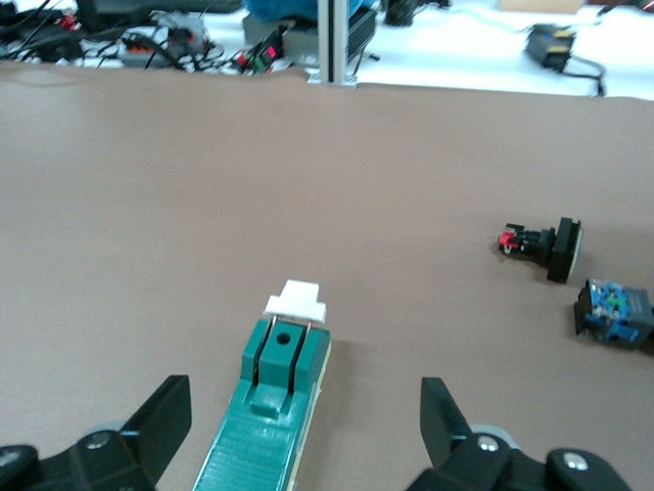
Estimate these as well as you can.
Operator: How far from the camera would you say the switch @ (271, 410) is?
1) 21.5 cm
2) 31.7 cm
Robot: 1) 21.5 cm
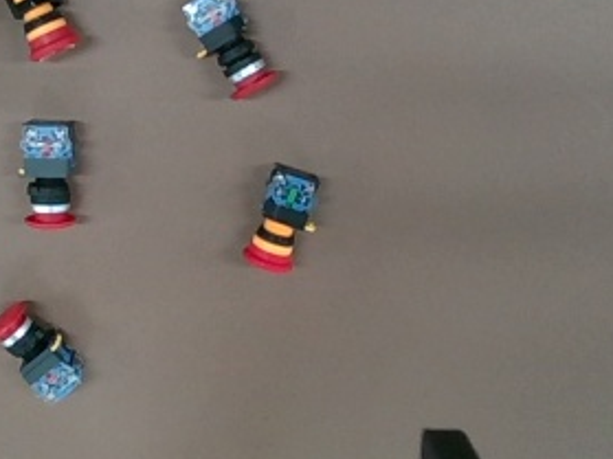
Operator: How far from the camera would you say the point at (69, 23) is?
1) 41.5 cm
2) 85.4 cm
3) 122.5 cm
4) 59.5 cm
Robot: 4) 59.5 cm
